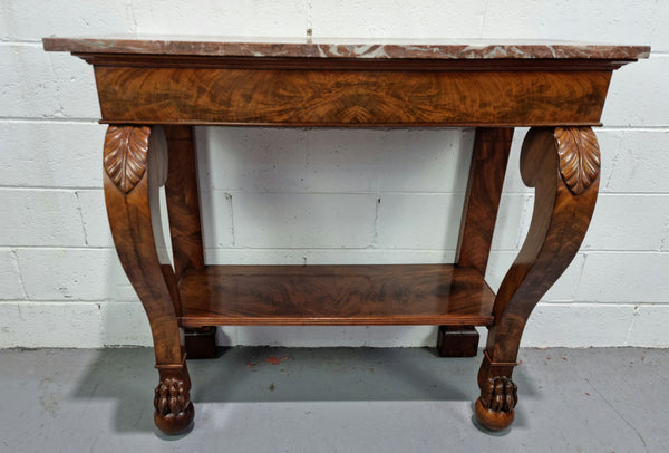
> Compute the norm of the vector from the carved paw foot @ (173, 406) to the carved leaf ornament @ (578, 157). In metres, please.
1.08
> Estimate the distance between the camera and the carved paw foot @ (173, 406). In metres, please.
1.44
> what is distance of the mahogany console table @ (347, 99) to the camera
In metres, please.
1.17
> Report the depth value at the carved leaf ornament @ (578, 157). In metres, please.
1.22
